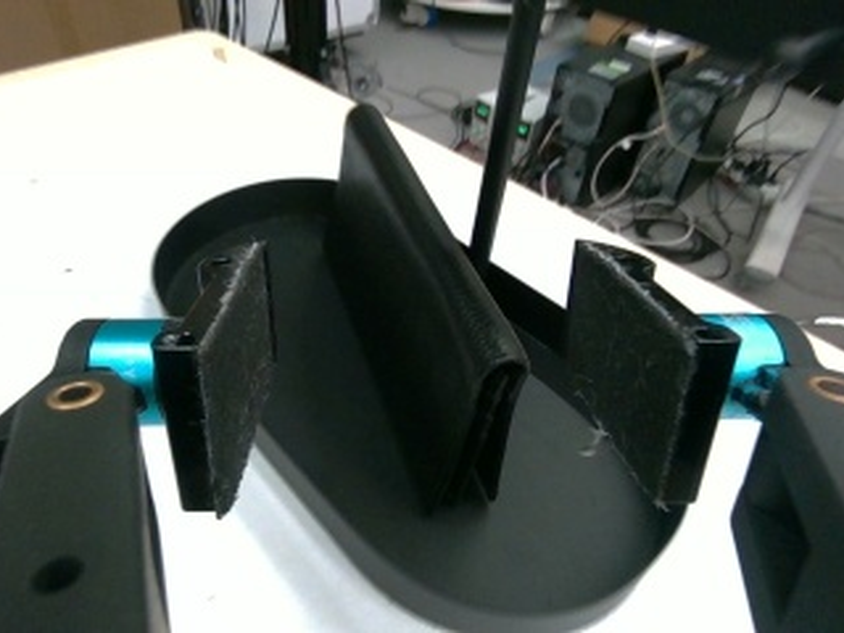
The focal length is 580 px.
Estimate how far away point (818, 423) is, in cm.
6.2
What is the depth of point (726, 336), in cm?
7.3
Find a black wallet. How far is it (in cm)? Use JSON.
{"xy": [415, 357], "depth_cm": 23.4}
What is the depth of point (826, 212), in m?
1.599
